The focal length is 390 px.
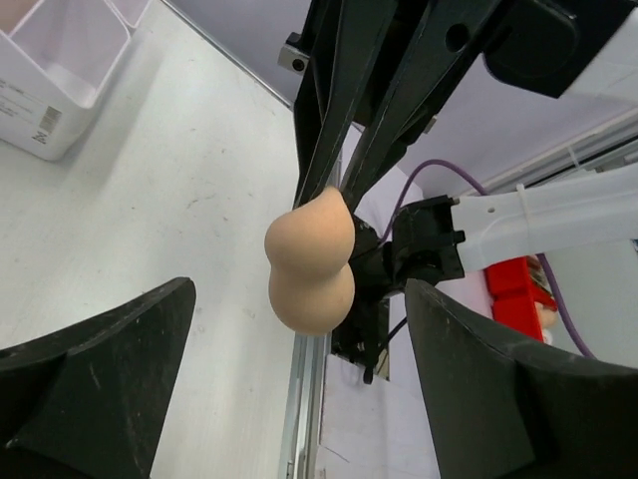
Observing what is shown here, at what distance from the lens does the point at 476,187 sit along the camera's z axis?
453 mm

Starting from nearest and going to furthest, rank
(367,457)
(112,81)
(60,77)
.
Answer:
(60,77)
(112,81)
(367,457)

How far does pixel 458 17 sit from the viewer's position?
0.12 metres

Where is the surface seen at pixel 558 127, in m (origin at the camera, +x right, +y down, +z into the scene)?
(0.399, -0.187, 0.625)

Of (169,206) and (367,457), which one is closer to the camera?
(169,206)

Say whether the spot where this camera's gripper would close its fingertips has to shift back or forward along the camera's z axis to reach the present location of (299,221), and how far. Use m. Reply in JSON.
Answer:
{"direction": "back", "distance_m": 0.023}

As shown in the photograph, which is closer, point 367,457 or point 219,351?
point 219,351

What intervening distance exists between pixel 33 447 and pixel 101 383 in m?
0.02

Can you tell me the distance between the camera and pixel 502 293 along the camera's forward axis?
778mm

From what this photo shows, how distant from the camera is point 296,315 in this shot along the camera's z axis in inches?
5.57

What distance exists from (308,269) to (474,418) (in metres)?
0.06

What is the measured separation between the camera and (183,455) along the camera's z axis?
0.28 meters

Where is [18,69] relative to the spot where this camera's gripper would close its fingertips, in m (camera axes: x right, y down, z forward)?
(-0.162, -0.116, 0.071)

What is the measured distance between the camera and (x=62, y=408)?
0.242ft

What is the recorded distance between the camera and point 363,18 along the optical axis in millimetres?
125

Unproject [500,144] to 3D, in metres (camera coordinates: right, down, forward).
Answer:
(0.322, -0.168, 0.661)

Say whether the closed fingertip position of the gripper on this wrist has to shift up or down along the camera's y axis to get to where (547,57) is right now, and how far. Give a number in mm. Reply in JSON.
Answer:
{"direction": "up", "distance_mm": 83}

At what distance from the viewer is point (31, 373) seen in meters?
0.07

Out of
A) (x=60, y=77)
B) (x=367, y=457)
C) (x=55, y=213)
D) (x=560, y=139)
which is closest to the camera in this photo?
(x=55, y=213)

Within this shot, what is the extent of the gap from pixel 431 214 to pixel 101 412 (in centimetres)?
36.7

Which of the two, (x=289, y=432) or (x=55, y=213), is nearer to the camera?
(x=55, y=213)

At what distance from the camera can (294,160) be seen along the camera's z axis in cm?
51.0

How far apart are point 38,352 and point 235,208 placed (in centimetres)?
33.2

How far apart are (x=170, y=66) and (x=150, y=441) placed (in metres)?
0.40

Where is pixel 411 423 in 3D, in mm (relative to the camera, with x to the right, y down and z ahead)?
(120, 218, 469)

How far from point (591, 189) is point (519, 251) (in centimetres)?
8.0

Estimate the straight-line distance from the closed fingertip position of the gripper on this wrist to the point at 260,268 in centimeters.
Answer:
25.0
